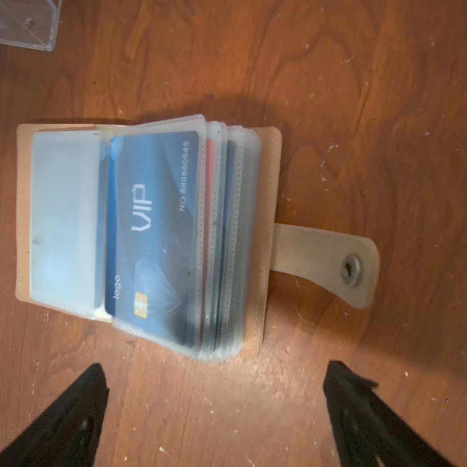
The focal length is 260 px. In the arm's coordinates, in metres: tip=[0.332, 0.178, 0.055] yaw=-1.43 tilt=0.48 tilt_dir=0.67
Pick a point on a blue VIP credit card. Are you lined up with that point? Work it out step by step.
Blue VIP credit card: at (151, 211)
Where the gripper would land: (233, 344)
Error right in the picture ≈ -0.036 m
Error up in the picture ≈ 0.058 m
Picture right, in the arm's axes = (cos(yaw), sin(yaw)) = (cos(-1.43), sin(-1.43)) = (0.140, -0.990)
Picture up, in the arm's axes = (-sin(yaw), cos(yaw)) = (0.990, 0.140)
Move = error right × picture right + error up × picture up = -0.036 × (0.140, -0.990) + 0.058 × (0.990, 0.140) = (0.052, 0.044) m
Goal = tip + move = (0.332, 0.178) + (0.052, 0.044) = (0.384, 0.222) m
Distance to move = √(0.052² + 0.044²) = 0.068 m
Lined up (within 0.02 m)? 0.068 ≥ 0.02, so no
